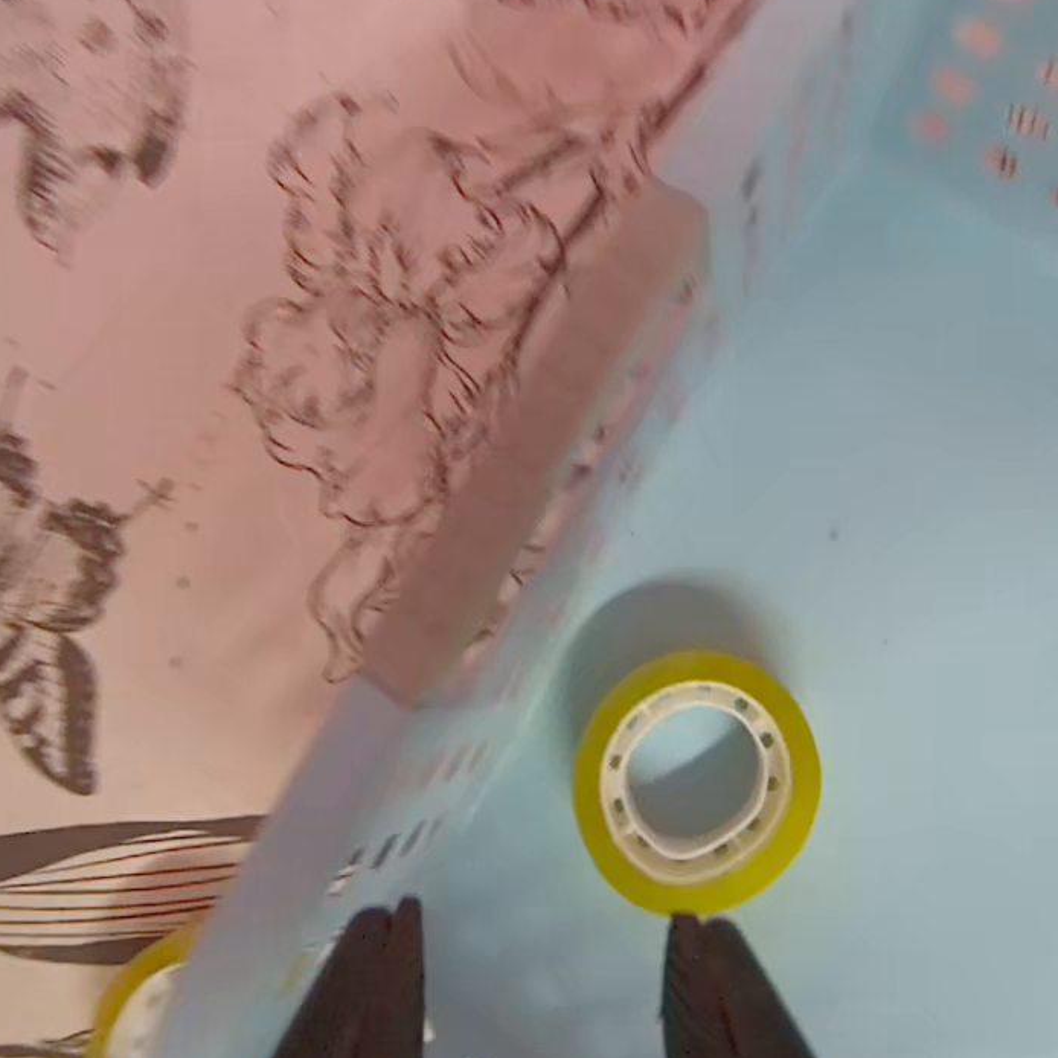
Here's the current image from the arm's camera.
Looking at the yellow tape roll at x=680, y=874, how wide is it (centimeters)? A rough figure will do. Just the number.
5
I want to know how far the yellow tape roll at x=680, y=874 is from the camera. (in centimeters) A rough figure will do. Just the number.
20
